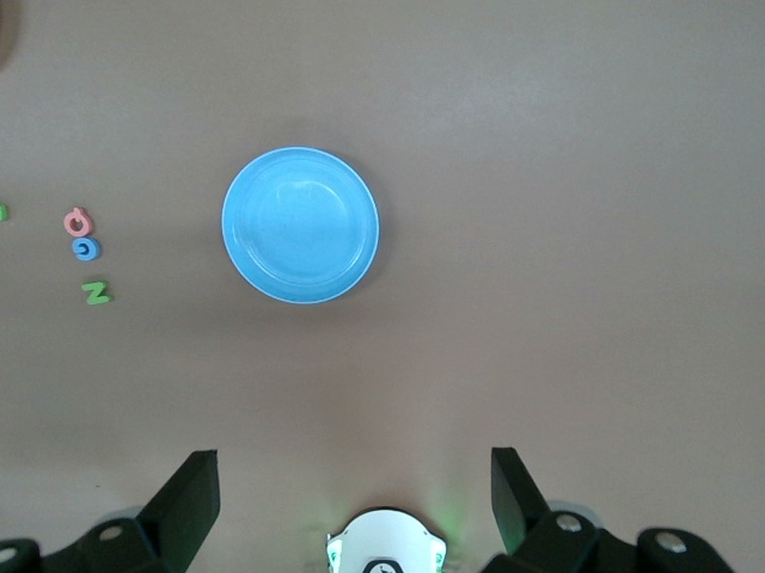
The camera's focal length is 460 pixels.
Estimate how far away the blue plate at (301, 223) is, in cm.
57.8
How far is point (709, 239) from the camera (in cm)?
59.5
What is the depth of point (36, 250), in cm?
62.3
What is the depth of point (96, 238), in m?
0.616
